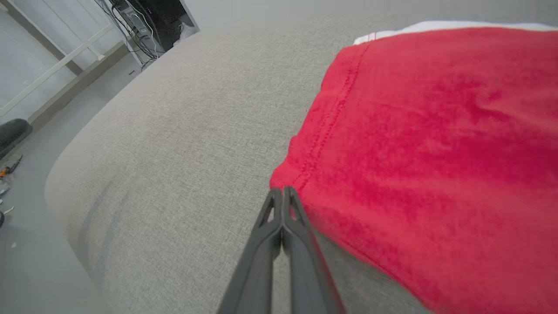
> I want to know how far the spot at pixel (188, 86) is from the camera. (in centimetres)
It's 31.4 cm away.
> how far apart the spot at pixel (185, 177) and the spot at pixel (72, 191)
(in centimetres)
They're about 19.0 cm apart.
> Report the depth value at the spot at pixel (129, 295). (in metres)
0.156 m.
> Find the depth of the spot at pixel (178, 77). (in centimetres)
Roughly 35.2 cm.
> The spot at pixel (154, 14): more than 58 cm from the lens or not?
Yes.
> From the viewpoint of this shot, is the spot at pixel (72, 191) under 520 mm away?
Yes.
